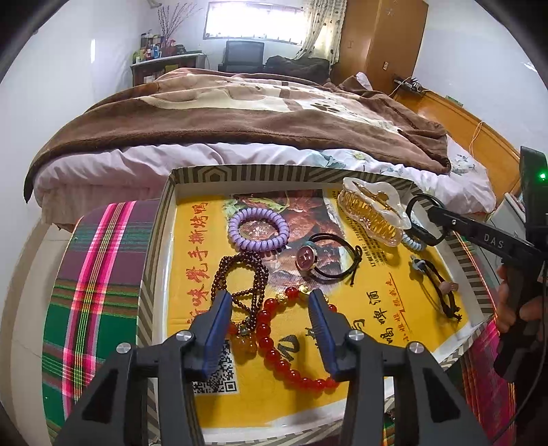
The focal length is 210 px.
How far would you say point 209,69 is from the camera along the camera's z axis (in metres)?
1.66

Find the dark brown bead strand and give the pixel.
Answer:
(240, 274)

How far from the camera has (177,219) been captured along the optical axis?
0.634 feet

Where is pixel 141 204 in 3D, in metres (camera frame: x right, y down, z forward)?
(-0.146, -0.040, 0.202)

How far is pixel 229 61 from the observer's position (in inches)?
64.93

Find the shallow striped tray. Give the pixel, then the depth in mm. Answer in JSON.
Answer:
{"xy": [161, 240], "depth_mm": 155}

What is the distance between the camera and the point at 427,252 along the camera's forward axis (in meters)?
0.21

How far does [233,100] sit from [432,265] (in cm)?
77.9

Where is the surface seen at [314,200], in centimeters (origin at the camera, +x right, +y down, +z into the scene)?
(5.0, -4.5, 23.7)

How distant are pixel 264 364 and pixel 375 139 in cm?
78.2

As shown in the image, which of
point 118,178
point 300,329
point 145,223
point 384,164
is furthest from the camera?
point 384,164

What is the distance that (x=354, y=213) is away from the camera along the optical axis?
0.22 meters

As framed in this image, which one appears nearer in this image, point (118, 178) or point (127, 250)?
point (127, 250)

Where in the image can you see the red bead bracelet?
[274,338]

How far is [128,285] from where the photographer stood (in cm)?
14.2

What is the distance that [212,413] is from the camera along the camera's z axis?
0.310ft

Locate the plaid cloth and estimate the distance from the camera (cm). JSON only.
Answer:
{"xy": [92, 281], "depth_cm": 13.5}

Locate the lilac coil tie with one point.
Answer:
[259,229]

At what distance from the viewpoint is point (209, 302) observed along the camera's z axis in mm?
144

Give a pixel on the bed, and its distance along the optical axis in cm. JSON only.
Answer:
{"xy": [240, 113], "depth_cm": 54.4}

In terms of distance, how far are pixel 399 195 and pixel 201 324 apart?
31.3cm

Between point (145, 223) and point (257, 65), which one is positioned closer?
point (145, 223)

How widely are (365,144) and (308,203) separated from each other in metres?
0.50
